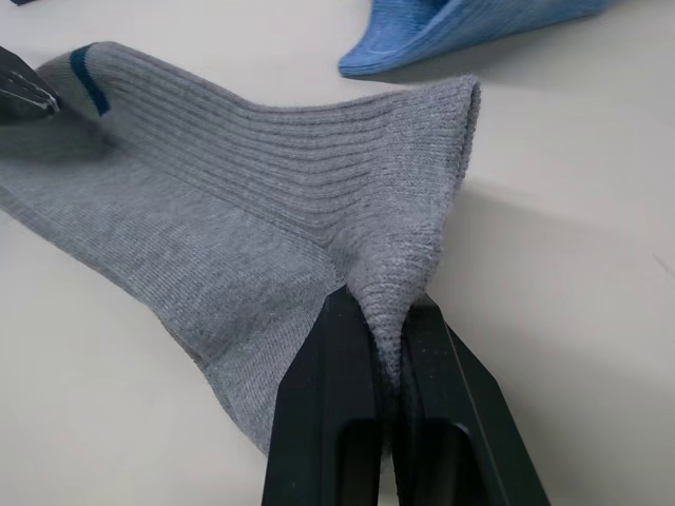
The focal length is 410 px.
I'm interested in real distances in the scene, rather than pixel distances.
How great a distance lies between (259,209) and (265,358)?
0.052 meters

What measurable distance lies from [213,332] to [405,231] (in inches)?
2.40

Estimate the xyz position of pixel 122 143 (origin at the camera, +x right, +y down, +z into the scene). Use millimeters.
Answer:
(-92, -45, 173)

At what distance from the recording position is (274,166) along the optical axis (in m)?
0.135

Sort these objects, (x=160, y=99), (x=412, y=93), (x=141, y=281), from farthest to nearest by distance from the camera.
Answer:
(x=160, y=99)
(x=141, y=281)
(x=412, y=93)

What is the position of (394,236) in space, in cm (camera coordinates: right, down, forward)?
(1.1, -0.3, 7.8)

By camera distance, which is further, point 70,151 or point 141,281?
point 70,151

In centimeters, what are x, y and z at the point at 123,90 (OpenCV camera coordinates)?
(-8.7, -6.5, 16.4)

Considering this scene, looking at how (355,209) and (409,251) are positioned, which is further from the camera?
(355,209)

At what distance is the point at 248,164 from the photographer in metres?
0.142

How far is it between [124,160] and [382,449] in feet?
0.523

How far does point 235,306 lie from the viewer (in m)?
0.110

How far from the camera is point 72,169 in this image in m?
0.171

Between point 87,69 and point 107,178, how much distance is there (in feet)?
0.151

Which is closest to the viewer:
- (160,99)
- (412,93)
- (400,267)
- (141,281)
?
(400,267)

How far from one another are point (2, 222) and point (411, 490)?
0.194 m

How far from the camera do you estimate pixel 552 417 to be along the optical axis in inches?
4.04

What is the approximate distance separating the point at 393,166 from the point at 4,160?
0.176 meters

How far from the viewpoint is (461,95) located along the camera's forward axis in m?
0.091

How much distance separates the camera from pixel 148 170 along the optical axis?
0.165 m

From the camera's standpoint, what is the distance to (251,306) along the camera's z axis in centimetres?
11.0

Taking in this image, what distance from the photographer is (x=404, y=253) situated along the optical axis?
73mm

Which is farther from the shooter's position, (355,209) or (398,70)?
(398,70)
